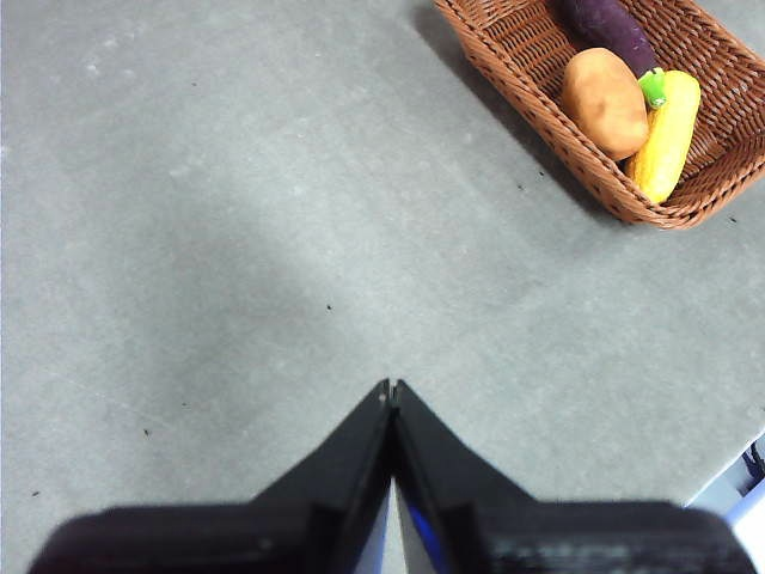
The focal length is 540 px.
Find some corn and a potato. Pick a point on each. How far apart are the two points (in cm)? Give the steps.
Corn: pixel (654, 168), depth ≈ 42.4 cm
Potato: pixel (604, 102), depth ≈ 42.1 cm
Difference in the image plane ≈ 6.4 cm
Depth difference = 42.4 - 42.1 = 0.3 cm
Total distance = sqrt(difference in the image plane^2 + depth difference^2) = sqrt(6.4^2 + 0.3^2) = 6.4 cm
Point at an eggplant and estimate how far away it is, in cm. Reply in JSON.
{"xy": [604, 23], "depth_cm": 47.9}
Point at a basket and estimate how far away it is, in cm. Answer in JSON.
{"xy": [516, 41], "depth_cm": 50.9}
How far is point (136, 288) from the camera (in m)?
0.402
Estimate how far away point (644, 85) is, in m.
0.446
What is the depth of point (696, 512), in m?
0.056
